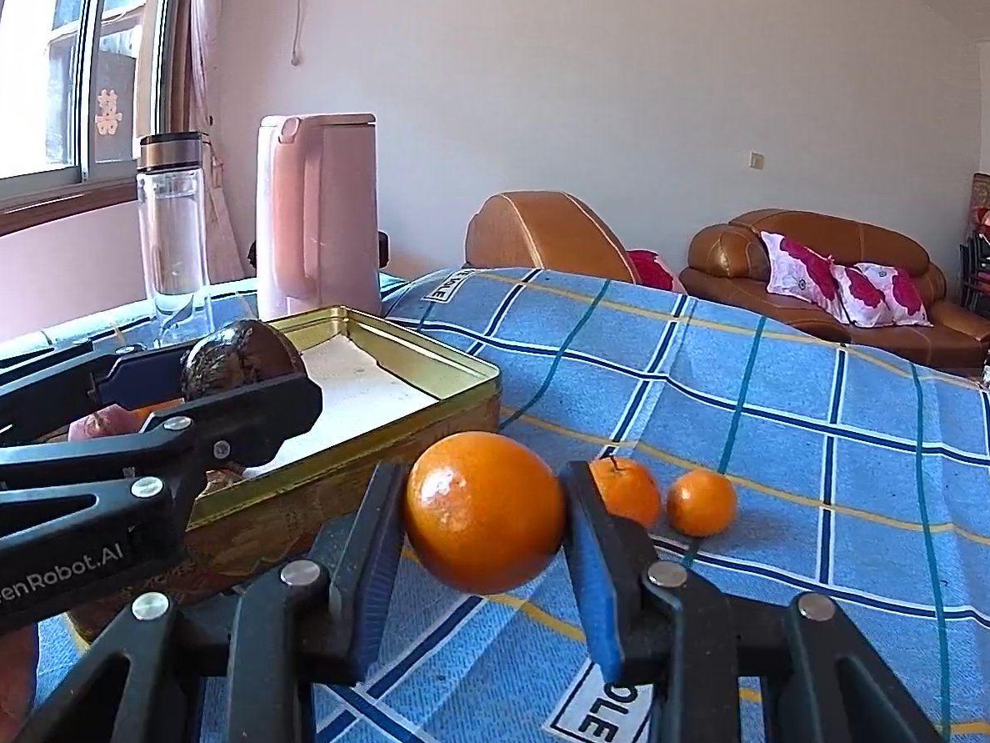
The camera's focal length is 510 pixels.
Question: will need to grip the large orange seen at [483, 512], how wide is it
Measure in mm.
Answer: 33

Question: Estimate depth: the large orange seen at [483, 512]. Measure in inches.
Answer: 3.7

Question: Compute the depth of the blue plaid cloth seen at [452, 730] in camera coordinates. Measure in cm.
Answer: 14.3

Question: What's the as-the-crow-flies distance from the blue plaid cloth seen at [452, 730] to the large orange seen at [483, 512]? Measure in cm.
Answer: 11.6

